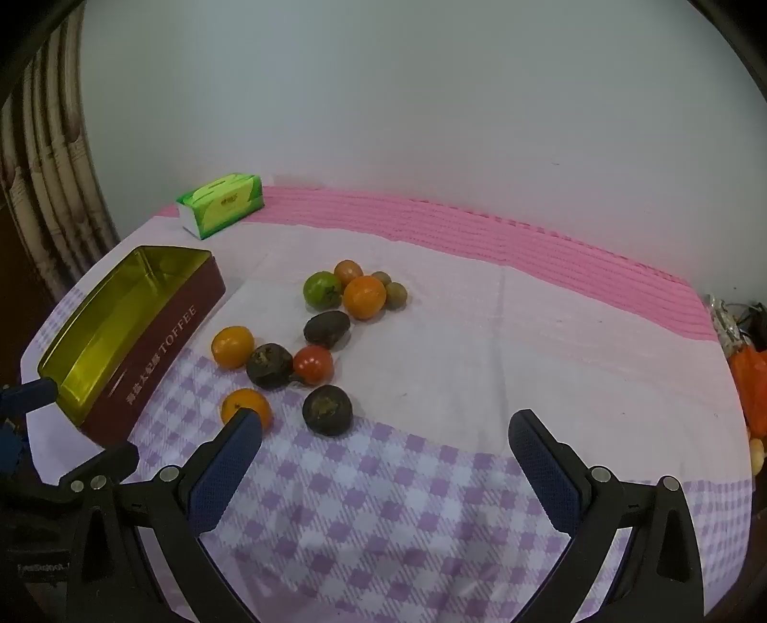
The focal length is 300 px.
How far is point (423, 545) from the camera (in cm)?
14.7
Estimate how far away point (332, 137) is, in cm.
43.1
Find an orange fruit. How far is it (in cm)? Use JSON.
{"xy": [366, 293], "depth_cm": 26.0}
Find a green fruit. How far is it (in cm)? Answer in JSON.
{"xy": [323, 288], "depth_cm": 26.6}
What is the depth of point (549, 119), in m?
0.30
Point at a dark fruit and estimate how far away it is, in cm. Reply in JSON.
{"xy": [326, 409], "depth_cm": 19.3}
